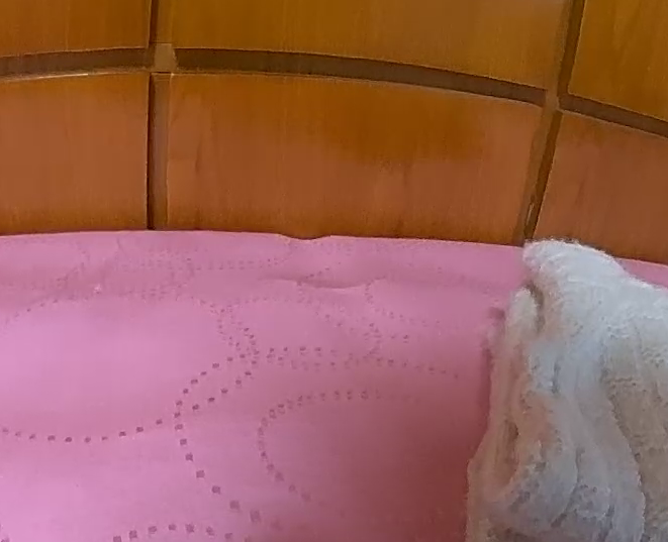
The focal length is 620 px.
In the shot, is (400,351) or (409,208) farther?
(409,208)

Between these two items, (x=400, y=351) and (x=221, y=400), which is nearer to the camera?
(x=221, y=400)

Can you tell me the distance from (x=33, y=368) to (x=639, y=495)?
0.966 feet

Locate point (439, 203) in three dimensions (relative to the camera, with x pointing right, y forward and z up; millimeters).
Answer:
(102, 599, 68)

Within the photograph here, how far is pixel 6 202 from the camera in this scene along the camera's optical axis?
51.1 centimetres

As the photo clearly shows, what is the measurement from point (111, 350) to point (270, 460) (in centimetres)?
12.6

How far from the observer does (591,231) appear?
0.64 metres

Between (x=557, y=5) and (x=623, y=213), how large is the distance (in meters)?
0.24

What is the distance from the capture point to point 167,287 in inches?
16.58

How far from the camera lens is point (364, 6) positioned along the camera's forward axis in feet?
1.66

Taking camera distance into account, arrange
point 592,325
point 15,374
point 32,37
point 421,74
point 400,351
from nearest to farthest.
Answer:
point 592,325, point 15,374, point 400,351, point 32,37, point 421,74

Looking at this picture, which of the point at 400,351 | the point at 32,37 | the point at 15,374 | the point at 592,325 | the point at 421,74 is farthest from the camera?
the point at 421,74

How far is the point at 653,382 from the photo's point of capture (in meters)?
0.23

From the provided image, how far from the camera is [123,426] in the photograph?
0.27m

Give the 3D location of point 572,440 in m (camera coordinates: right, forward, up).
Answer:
(0.080, 0.189, -0.053)

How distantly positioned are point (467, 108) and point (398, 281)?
0.645 feet

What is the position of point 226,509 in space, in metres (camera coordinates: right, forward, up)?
(-0.042, 0.229, -0.093)

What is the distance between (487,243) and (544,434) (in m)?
0.45

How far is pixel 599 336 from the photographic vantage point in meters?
0.25

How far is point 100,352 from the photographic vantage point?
32.6 centimetres

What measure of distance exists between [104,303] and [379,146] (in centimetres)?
29.4

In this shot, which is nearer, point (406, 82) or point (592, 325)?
point (592, 325)

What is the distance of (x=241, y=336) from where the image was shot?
36.0 cm
